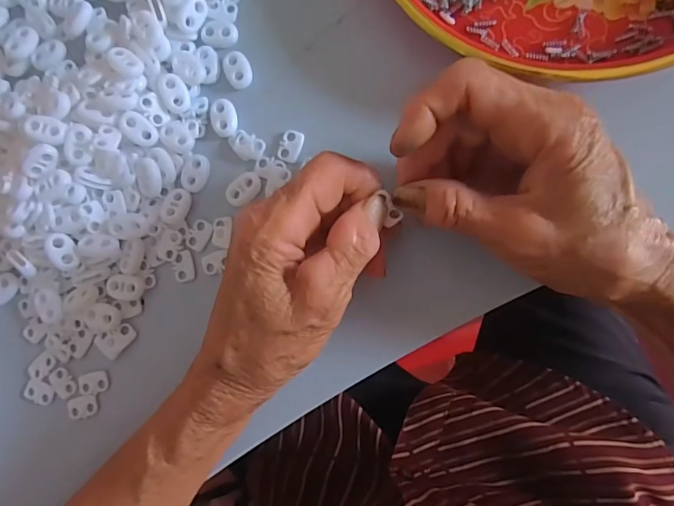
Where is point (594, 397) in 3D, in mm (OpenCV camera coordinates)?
(212, 119, 377)

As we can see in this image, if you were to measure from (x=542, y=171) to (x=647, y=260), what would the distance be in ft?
0.17

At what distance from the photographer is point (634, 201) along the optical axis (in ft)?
0.58

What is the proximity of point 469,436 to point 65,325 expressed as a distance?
1.018ft

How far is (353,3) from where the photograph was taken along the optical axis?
10.26 inches

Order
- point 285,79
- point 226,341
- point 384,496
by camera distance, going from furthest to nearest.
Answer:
1. point 384,496
2. point 285,79
3. point 226,341

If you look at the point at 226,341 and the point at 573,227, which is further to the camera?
the point at 226,341

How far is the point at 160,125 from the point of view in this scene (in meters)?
0.27

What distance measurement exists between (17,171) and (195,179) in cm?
9.7

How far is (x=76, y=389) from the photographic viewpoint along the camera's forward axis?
276 mm

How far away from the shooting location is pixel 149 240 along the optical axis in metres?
0.27

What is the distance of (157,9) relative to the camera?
262 mm

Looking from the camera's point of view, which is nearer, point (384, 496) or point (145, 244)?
point (145, 244)

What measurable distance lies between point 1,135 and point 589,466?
1.496ft

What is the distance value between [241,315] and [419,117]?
10.9cm

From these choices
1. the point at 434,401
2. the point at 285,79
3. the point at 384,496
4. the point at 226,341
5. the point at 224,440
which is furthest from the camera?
the point at 434,401

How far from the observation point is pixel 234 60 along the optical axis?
0.872ft

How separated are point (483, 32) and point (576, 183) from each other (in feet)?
0.38

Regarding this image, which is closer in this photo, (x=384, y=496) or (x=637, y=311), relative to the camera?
(x=637, y=311)

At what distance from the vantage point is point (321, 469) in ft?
1.29

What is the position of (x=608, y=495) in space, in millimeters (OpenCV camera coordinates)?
(199, 178, 336)

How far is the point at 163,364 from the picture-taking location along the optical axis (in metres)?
0.27

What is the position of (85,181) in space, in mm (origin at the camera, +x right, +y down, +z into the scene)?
(-144, -41, 262)
